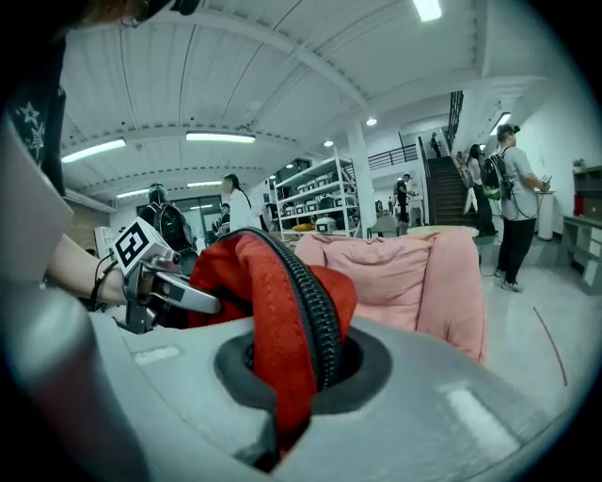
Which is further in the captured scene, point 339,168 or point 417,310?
point 339,168

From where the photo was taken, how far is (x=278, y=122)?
2414 mm

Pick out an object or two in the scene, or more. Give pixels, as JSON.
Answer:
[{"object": "staircase", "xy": [446, 194]}]

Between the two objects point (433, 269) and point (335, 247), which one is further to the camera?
point (335, 247)

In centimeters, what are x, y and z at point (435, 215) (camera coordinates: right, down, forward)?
(352.0, -61.8, 297.0)

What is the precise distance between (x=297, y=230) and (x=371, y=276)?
2783 millimetres

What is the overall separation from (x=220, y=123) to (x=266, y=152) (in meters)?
1.703

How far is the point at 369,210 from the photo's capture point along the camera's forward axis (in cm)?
242.0

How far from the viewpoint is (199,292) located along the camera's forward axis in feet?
0.490

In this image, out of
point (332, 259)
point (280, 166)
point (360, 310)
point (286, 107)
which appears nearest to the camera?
point (360, 310)

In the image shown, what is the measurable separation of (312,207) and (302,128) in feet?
6.037

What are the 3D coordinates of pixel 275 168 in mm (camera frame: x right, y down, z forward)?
(-942, -2338, 4477)

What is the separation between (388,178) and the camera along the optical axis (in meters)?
5.612

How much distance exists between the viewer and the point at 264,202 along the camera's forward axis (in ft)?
20.909

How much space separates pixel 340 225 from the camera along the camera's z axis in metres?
2.548

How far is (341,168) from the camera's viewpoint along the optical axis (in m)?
2.222

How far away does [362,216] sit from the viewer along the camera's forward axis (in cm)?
249.3

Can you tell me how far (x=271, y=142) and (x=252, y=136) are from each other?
0.766 metres
